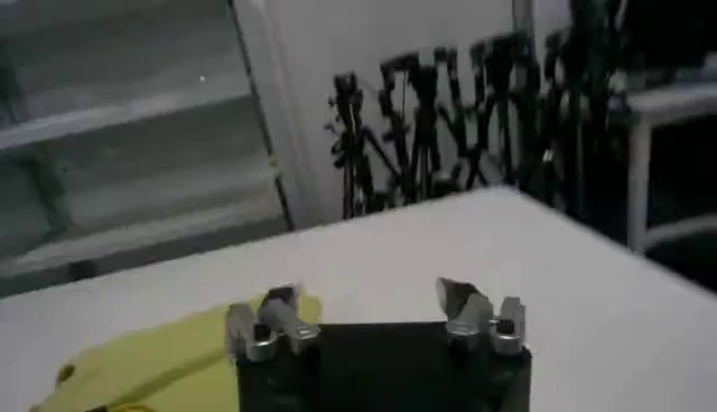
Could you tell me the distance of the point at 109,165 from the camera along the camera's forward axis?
1.43 m

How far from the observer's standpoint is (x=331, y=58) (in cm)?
155.8

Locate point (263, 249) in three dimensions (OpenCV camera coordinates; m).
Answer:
(-0.156, 0.057, 0.584)

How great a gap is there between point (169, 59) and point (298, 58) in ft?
1.60

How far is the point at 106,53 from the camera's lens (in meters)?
1.33

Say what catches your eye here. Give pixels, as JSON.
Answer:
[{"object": "shirt", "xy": [157, 359]}]

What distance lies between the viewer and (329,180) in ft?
5.56

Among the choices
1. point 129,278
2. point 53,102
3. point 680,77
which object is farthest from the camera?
point 53,102

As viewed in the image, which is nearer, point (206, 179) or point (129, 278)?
point (129, 278)

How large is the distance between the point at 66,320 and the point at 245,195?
0.67m

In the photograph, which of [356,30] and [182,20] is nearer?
[182,20]

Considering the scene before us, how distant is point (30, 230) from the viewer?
1251 mm

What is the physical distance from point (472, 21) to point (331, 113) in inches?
27.77

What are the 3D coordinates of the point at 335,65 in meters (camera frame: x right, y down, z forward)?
(-0.117, -0.624, 1.567)

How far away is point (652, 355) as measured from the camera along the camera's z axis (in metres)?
0.25

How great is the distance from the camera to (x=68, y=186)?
1.43 metres

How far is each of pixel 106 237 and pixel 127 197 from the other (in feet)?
1.35

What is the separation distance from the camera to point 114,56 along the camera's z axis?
1.33 metres
